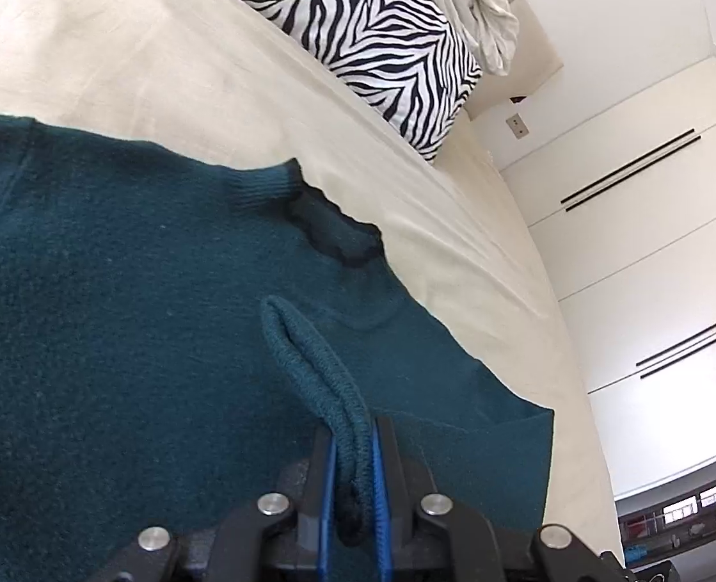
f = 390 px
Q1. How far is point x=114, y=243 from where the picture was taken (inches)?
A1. 5.6 in

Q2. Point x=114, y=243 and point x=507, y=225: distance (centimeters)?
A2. 95.3 cm

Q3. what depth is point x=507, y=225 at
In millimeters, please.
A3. 949 mm

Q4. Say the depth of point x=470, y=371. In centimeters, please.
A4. 35.8 cm

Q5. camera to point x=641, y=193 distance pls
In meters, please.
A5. 1.558 m

